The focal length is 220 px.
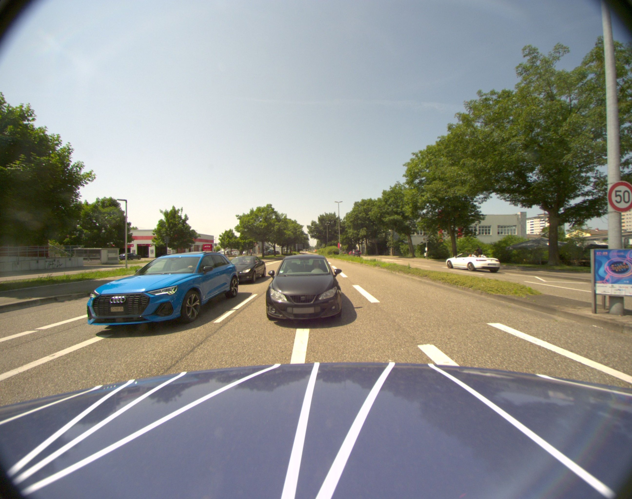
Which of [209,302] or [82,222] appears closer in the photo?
[209,302]

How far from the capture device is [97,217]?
2880 cm

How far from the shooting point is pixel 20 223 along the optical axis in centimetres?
965

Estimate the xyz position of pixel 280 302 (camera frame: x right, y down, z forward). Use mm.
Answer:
(-755, 1039, 4527)

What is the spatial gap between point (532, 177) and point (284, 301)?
75.9ft

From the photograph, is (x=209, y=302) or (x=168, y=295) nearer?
(x=168, y=295)

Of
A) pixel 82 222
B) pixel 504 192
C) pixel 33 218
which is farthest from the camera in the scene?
pixel 504 192

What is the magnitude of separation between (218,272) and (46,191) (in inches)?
383

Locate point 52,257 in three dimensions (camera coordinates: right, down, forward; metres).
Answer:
(-27.40, 0.55, 22.94)

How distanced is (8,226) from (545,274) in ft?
90.4

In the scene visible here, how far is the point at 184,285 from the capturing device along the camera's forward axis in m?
5.01

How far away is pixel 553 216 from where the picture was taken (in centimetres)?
1664

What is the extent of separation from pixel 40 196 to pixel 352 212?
59.5m

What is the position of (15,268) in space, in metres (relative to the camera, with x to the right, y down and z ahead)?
(-22.49, 1.24, 16.54)

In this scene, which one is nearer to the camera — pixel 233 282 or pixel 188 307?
pixel 188 307

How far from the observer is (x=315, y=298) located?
452cm

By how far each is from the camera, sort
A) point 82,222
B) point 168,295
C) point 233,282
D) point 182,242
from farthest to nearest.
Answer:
point 182,242
point 82,222
point 233,282
point 168,295

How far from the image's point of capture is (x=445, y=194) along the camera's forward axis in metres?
21.3

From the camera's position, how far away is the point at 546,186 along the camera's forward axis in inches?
674

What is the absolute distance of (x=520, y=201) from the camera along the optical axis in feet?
66.7

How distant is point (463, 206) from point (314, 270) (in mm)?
25350

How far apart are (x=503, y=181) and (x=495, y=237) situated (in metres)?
68.6

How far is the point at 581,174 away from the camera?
14.9m
